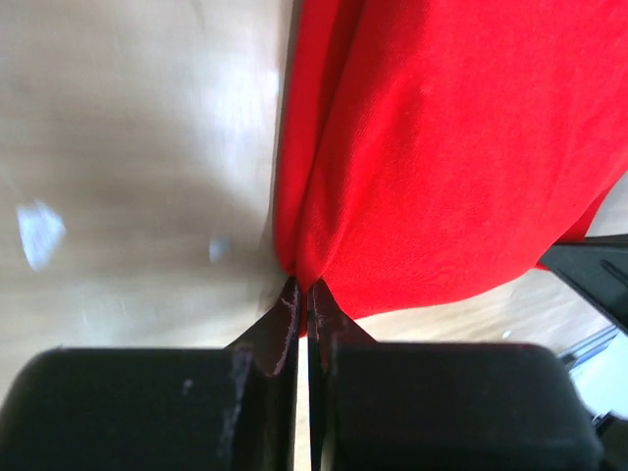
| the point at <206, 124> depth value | 102 mm |
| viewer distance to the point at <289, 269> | 142 mm |
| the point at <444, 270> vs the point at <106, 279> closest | the point at <106, 279> |
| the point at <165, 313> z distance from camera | 126 mm |
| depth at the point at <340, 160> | 126 mm |
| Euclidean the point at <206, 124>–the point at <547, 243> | 221 mm |
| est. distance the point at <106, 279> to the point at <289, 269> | 60 mm |
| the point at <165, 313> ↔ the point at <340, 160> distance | 76 mm |
